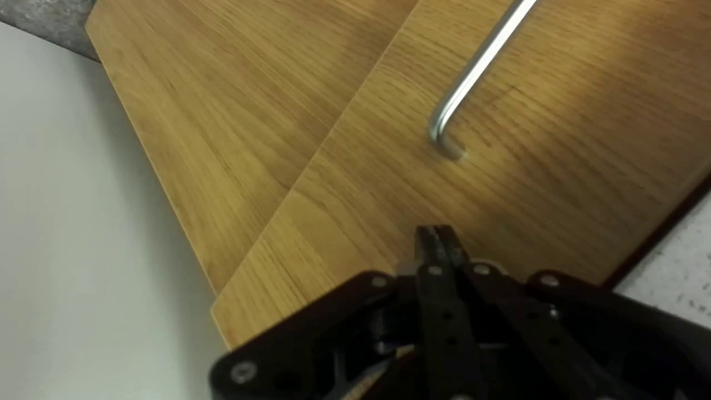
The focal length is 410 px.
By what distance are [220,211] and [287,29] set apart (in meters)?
0.143

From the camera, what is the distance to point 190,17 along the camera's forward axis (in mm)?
403

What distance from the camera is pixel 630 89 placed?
154mm

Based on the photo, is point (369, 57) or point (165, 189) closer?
point (369, 57)

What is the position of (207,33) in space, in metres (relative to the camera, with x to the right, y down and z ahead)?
(-0.138, -0.154, 0.375)

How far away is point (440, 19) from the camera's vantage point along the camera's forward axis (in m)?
0.215

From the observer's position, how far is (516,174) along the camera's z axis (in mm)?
173

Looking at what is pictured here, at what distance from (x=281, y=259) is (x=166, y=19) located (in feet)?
1.105

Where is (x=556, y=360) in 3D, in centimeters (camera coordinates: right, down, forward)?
(4.0, 3.2, 8.1)

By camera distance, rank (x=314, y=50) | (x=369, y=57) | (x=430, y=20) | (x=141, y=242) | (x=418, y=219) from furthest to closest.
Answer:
(x=141, y=242), (x=314, y=50), (x=369, y=57), (x=430, y=20), (x=418, y=219)

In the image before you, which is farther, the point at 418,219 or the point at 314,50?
the point at 314,50

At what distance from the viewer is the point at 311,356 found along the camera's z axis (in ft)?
0.306

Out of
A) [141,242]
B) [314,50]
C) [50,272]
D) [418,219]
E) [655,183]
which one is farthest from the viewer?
[141,242]

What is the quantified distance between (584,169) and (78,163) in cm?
48.1

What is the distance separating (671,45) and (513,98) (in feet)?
0.186

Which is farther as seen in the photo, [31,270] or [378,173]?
[31,270]

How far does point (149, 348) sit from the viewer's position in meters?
0.295

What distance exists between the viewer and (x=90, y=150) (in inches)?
18.70

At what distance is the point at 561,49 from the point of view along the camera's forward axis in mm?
173

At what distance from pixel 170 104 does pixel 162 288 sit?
0.563ft

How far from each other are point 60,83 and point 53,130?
0.161 meters

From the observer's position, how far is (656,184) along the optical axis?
14.2cm

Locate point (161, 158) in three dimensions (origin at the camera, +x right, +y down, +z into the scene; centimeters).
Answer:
(-18.0, -3.9, 37.5)
